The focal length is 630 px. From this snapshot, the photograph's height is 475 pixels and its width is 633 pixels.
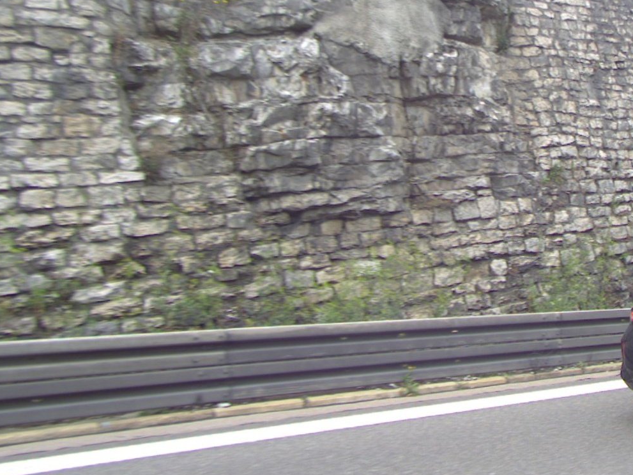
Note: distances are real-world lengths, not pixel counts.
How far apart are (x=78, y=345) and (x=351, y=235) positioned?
10.7 feet

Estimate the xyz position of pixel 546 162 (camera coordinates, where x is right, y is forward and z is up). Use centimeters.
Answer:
(349, 914, 110)

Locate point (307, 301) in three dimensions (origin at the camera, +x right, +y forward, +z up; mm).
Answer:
(-78, 7278, -701)

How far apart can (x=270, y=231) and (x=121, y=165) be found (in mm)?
1655

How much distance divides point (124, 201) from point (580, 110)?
6978 mm

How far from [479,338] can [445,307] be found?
0.98 metres

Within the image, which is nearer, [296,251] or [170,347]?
[170,347]

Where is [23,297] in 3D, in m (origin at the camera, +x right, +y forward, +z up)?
(-2.62, 6.33, -0.53)

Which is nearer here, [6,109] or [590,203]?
[6,109]

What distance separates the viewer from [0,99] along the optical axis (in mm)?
6617

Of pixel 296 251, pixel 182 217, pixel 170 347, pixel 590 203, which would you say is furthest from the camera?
pixel 590 203

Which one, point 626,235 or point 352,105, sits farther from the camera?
point 626,235

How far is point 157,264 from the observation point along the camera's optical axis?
22.5 ft

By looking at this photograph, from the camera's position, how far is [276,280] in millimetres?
7134

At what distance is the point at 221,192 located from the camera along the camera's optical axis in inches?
284

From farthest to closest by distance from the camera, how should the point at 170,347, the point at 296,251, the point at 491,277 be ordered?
the point at 491,277
the point at 296,251
the point at 170,347

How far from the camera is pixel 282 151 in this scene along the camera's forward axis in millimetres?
7244

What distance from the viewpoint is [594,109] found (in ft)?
32.1

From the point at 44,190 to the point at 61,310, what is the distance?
1316 millimetres

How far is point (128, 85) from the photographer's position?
23.8ft

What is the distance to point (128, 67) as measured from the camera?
283 inches

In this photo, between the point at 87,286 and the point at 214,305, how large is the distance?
120cm

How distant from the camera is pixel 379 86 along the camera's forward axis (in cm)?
795
